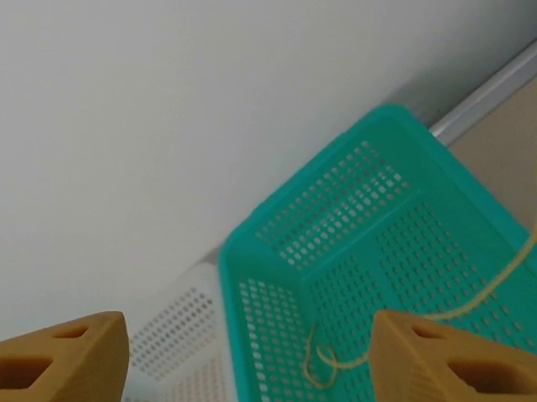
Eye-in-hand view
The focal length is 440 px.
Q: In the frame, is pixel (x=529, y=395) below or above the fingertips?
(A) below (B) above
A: A
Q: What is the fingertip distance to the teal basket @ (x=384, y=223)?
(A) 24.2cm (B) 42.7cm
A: B
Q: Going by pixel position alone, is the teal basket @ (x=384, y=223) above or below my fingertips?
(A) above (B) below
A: A
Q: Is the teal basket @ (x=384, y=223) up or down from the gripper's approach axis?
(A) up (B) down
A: B
